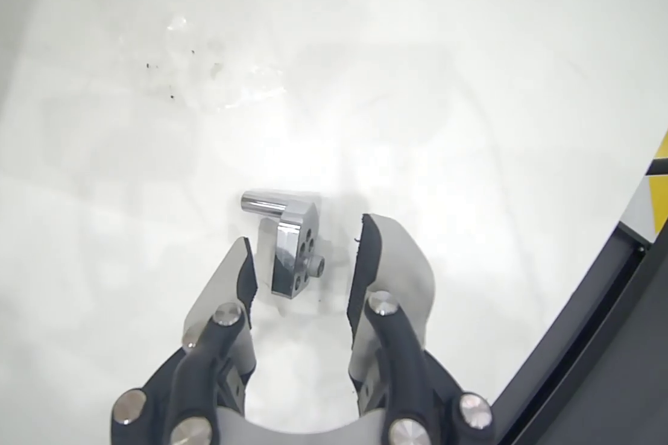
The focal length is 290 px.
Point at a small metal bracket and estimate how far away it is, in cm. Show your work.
Location: (298, 263)
Edges: (274, 193), (307, 284)
Size in pixels = √((307 - 274)² + (284 - 193)²) = 97 px
Actual size ≈ 4.3 cm
Depth = focal length · actual size / size in pixels = 290 · 4.3 / 97 = 12.9 cm
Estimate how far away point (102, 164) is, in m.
0.135
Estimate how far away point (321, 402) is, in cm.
15.8
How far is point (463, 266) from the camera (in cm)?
13.9
